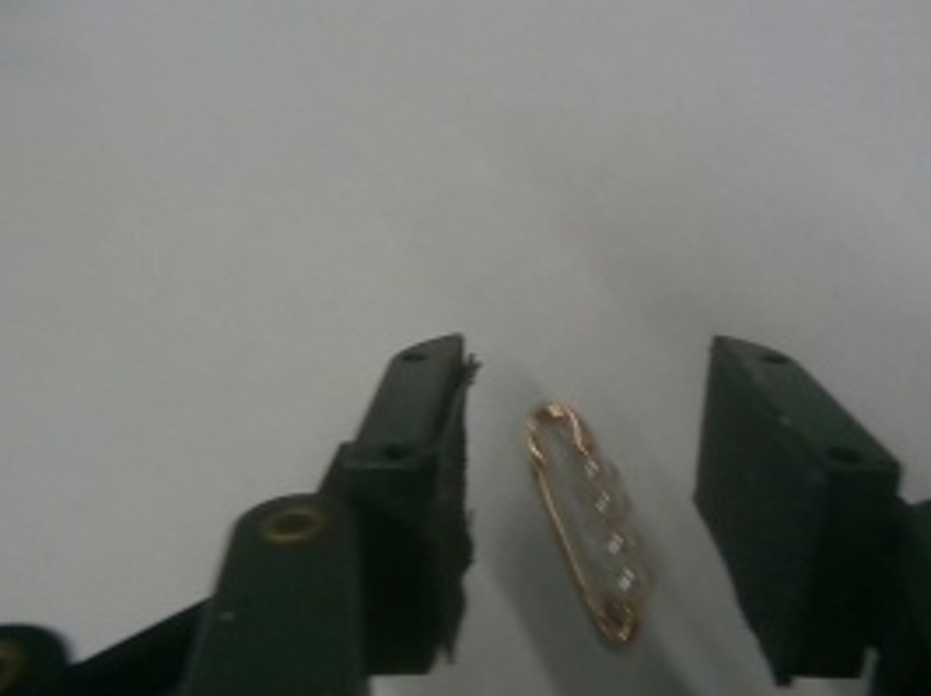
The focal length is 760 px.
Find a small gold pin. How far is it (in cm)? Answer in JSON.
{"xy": [582, 519], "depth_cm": 11.7}
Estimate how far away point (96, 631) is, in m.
0.118
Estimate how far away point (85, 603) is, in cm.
12.0
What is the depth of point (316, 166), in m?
0.159
